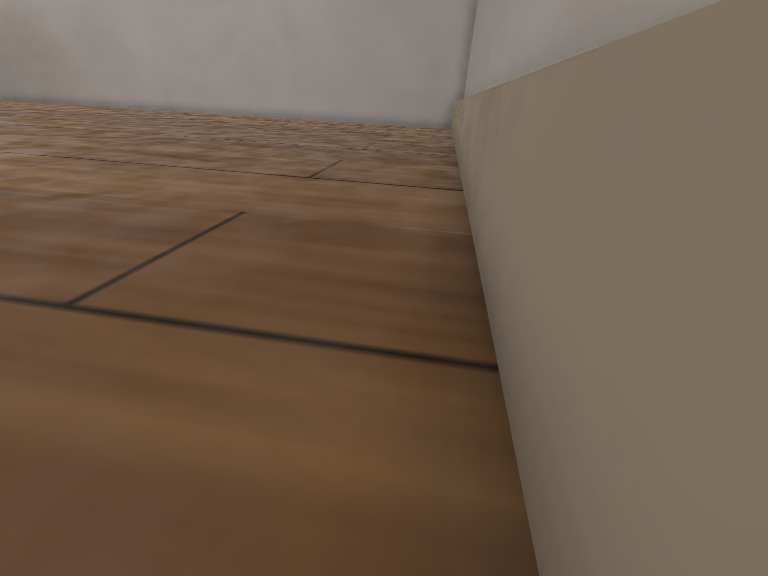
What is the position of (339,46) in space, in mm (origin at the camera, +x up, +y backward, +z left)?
(859, -1219, 158)

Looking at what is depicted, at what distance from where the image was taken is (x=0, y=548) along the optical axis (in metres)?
0.066

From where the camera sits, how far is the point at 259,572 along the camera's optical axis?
0.211ft

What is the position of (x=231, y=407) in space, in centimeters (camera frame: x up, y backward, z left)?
(-3.4, -9.8, 4.3)

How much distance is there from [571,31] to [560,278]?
174 mm

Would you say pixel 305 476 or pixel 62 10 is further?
pixel 62 10

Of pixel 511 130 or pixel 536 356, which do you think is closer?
pixel 536 356

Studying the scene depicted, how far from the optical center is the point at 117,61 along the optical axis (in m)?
1.362

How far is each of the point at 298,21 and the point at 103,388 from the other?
148.2 centimetres

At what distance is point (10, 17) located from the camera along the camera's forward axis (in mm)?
1349

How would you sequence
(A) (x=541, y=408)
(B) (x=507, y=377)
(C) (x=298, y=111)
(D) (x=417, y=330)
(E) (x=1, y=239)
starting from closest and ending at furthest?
(A) (x=541, y=408), (B) (x=507, y=377), (D) (x=417, y=330), (E) (x=1, y=239), (C) (x=298, y=111)

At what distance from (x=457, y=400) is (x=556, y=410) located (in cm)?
4.0

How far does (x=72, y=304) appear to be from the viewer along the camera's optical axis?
0.139m

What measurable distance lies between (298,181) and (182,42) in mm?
1407

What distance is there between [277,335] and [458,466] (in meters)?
0.077

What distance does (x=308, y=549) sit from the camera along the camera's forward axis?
0.068 meters

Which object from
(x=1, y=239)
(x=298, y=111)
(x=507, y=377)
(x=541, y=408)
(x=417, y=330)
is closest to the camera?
(x=541, y=408)

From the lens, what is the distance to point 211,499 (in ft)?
0.247

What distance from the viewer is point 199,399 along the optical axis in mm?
100

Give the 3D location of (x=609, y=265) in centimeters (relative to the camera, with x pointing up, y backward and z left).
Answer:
(0.4, -5.4, -3.6)

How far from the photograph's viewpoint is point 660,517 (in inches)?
1.47

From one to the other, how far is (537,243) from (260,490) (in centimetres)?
9.1

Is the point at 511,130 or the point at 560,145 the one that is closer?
the point at 560,145
